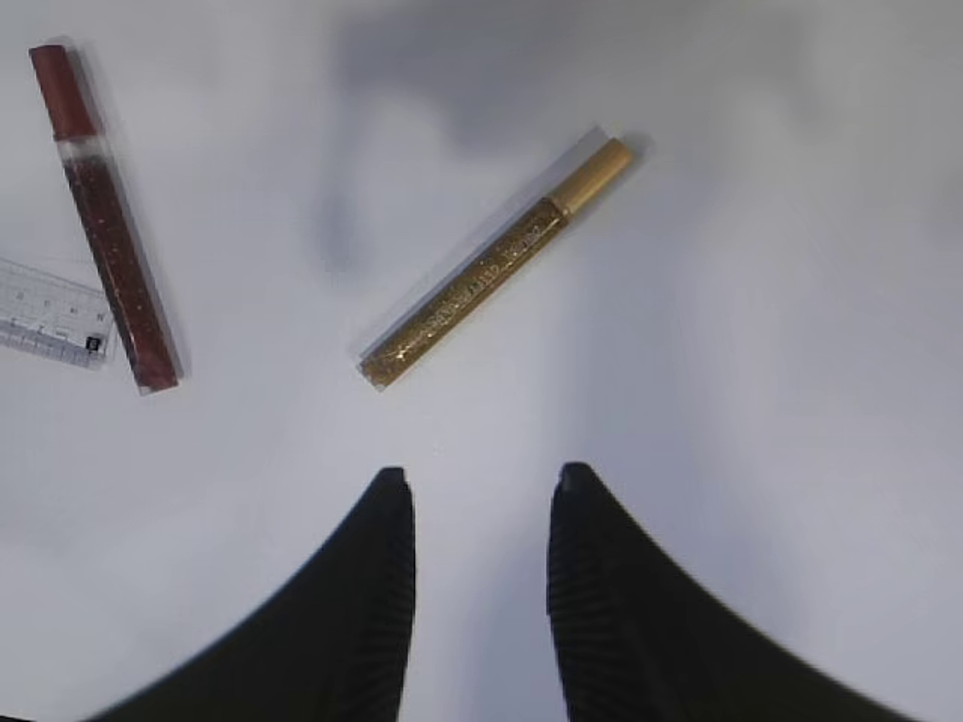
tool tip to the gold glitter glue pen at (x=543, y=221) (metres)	0.17
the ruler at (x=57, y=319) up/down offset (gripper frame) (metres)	0.04 down
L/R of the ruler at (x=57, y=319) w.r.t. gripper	left
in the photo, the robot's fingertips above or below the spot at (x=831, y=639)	above
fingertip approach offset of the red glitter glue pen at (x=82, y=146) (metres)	0.18
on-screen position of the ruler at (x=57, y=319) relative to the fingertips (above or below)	above
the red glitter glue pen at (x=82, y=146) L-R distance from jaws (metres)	0.14 left
